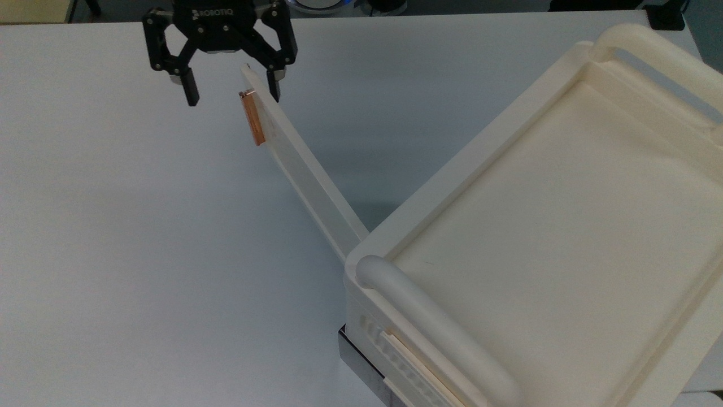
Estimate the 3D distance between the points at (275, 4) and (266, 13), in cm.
1.3
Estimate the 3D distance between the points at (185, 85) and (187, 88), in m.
0.004
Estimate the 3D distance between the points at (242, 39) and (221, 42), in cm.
2.5
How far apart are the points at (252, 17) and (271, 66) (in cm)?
5.2
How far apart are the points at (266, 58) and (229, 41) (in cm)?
4.0
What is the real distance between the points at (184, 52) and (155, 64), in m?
0.04
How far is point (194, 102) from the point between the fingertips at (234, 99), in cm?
4.5
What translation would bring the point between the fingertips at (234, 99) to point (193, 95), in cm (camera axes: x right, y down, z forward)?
-4.4, -0.3, -0.8
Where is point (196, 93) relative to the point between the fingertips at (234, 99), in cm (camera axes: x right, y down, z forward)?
-4.4, -0.7, 0.2
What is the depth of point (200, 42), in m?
0.52
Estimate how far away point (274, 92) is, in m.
0.55
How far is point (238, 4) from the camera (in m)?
0.49
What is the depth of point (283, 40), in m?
0.51
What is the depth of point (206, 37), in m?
0.51
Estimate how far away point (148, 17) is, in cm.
49.9
